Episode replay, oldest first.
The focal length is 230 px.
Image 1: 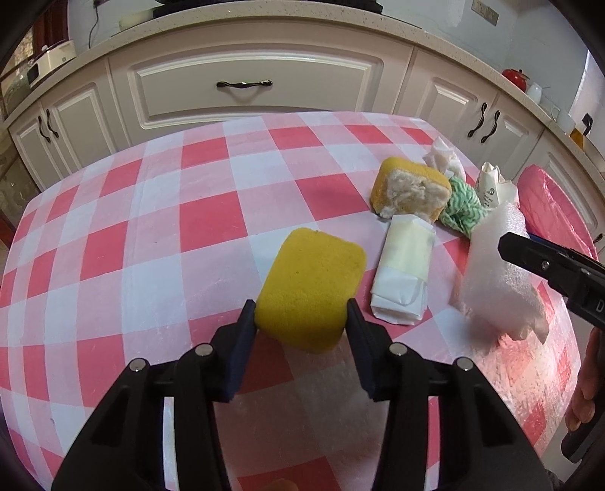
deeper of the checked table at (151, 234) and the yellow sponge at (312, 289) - the checked table
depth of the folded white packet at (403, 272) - 148 mm
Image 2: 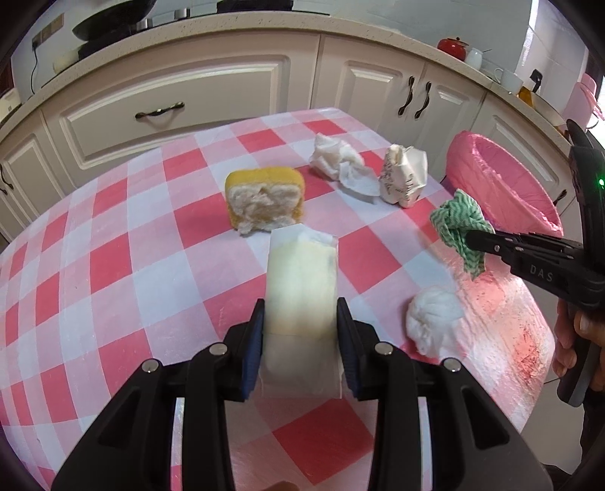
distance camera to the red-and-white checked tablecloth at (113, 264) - 177 mm
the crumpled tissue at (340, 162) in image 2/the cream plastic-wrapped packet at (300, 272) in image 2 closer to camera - the cream plastic-wrapped packet
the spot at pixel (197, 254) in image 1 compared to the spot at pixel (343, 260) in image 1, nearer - the spot at pixel (343, 260) in image 1
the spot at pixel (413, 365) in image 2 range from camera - 65 mm
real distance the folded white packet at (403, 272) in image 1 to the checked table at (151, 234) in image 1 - 205 mm
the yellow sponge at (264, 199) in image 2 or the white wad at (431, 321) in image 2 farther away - the yellow sponge
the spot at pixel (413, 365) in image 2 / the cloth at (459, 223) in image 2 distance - 163 mm
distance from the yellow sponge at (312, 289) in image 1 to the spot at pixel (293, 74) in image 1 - 503 mm
